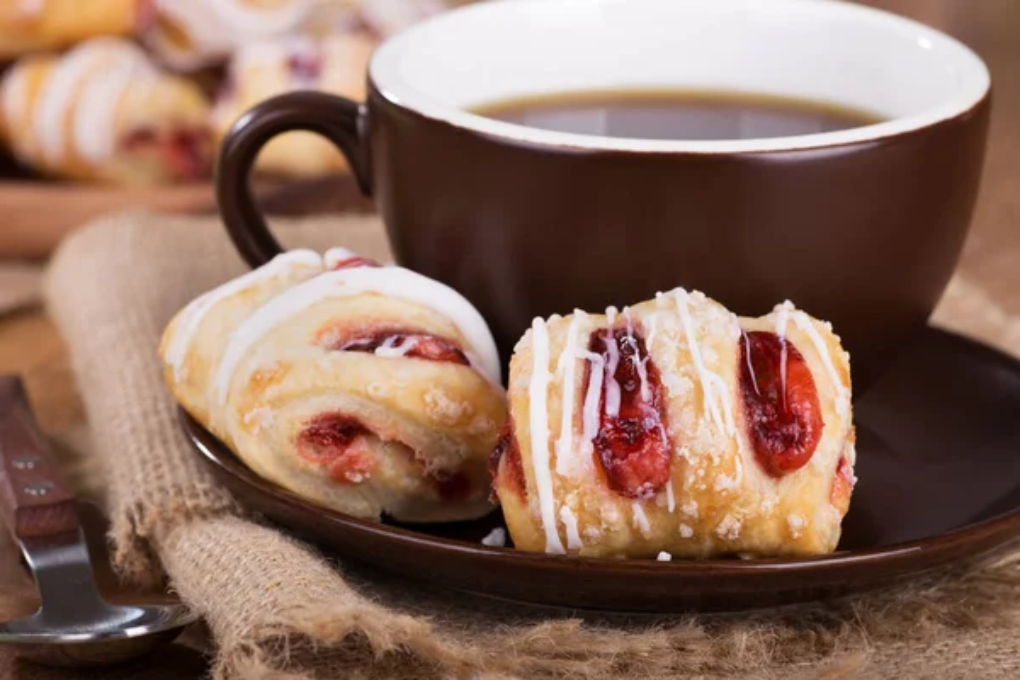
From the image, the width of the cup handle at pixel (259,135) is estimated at 0.029 meters.
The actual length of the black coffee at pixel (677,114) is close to 0.082 meters.
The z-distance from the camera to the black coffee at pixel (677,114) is 0.475 meters.
